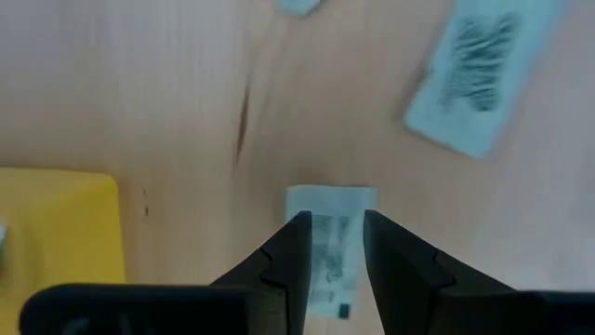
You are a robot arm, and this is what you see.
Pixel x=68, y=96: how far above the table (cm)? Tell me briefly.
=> Relative to the table, the height of pixel x=68, y=96 is 0.0 cm.
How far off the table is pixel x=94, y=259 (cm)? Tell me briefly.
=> Pixel x=94, y=259 is 2.0 cm above the table.
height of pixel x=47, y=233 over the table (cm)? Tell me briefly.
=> Relative to the table, the height of pixel x=47, y=233 is 3.7 cm.
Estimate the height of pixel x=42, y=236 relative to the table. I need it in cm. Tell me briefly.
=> Measured up from the table, pixel x=42, y=236 is at 3.9 cm.
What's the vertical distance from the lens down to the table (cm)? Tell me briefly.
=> The camera is 11.3 cm above the table.
